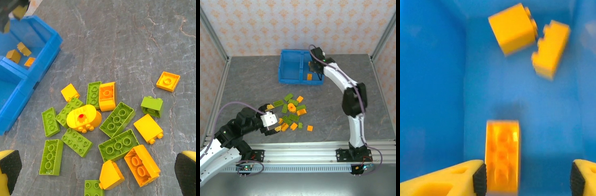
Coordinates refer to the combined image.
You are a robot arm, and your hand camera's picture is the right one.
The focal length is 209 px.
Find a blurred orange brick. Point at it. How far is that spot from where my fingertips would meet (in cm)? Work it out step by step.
Where the fingertips would meet: at (528, 169), depth ≈ 9.3 cm
Blurred orange brick: at (501, 164), depth ≈ 19.3 cm
Ahead = object depth - fingertip depth = 19.3 - 9.3 = 10.0 cm
Right of the fingertips ≈ -2.4 cm
Down from the fingertips ≈ 3.3 cm
Total distance = sqrt(ahead^2 + right^2 + down^2) = sqrt(10.0^2 + (-2.4)^2 + 3.3^2) = 10.8 cm
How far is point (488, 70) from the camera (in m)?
0.238
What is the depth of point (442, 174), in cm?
7.5
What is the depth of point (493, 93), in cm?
23.2
